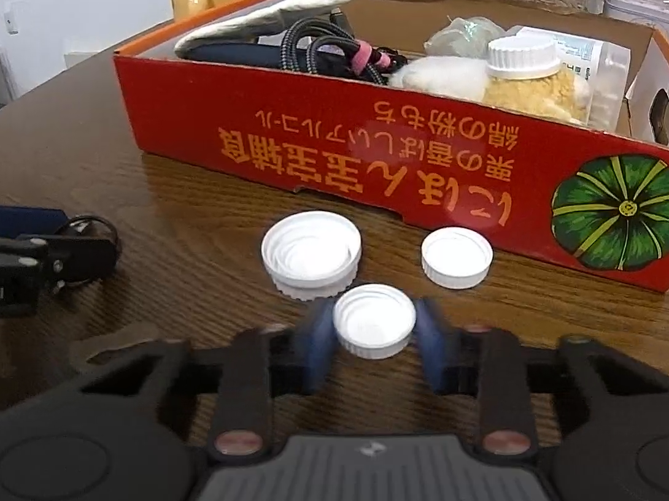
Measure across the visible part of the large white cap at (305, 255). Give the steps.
Actual size: about 4.0 cm
Opposite edges: (264, 264), (361, 245)
Apparent size = sqrt((361 - 264)^2 + (264 - 245)^2) = 99 px
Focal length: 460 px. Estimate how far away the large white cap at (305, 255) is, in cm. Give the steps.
Distance from the camera = focal length * actual size / apparent size = 460 * 4.0 / 99 = 18.6 cm
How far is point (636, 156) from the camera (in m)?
0.147
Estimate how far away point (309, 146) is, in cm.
21.0
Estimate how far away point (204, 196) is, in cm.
23.8
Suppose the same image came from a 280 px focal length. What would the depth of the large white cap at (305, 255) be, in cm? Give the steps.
Distance from the camera = focal length * actual size / apparent size = 280 * 4.0 / 99 = 11.3 cm
